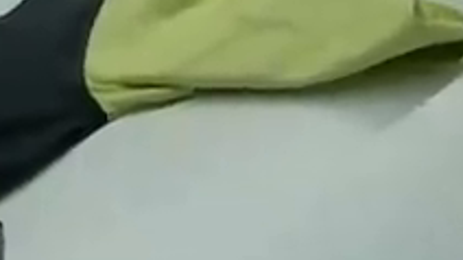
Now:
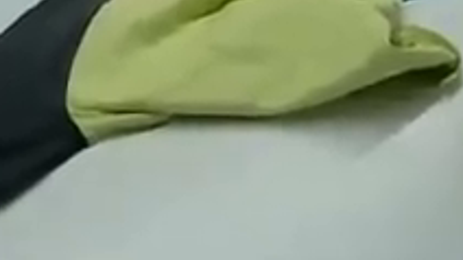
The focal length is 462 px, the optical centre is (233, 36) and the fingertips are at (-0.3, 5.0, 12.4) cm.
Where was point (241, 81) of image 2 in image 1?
[264, 53]
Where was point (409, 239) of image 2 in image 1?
[432, 215]
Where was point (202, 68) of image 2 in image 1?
[224, 40]
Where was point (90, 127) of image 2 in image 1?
[110, 102]
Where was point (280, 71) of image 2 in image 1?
[304, 42]
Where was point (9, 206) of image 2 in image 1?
[27, 185]
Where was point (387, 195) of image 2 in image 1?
[411, 170]
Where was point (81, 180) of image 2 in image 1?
[101, 156]
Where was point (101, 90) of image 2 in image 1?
[121, 64]
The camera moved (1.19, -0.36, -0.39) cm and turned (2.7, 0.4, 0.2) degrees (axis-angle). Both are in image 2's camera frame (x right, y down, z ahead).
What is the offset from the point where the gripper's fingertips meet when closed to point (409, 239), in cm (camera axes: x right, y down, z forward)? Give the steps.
Same point in image 1: (432, 215)
Lens distortion: too large to triangulate
Depth ≈ 21.9 cm
Right of the camera ≈ 9.5 cm
Down from the camera ≈ 10.9 cm
Offset = (right, down, depth) - fingertips = (9.5, 10.9, 21.9) - (-0.3, 5.0, 12.4) = (9.8, 5.9, 9.5) cm
Between the fingers? no
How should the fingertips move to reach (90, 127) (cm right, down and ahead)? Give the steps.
Same point in image 1: (110, 102)
Lens distortion: too large to triangulate
Depth ≈ 27.4 cm
Right of the camera ≈ -8.9 cm
Down from the camera ≈ 5.7 cm
Offset = (right, down, depth) - fingertips = (-8.9, 5.7, 27.4) - (-0.3, 5.0, 12.4) = (-8.6, 0.7, 15.0) cm
Between the fingers? no
